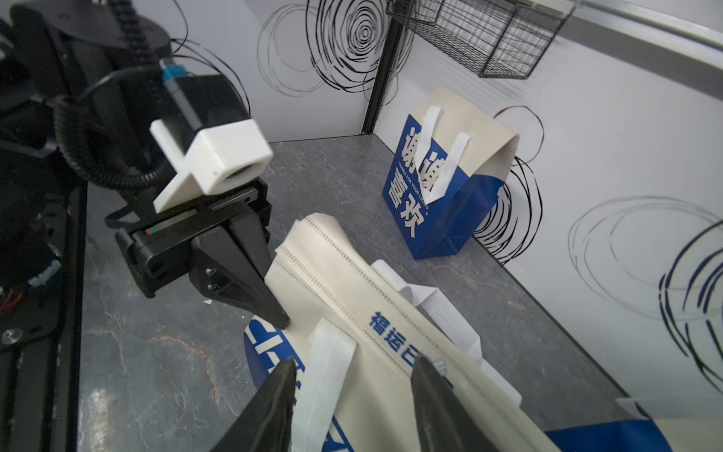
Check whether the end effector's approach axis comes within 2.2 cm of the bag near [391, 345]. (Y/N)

N.

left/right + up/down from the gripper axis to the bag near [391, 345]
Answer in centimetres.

Move 1.9 cm right and 3.0 cm down.

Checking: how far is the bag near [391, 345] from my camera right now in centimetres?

14.0 cm from the camera.

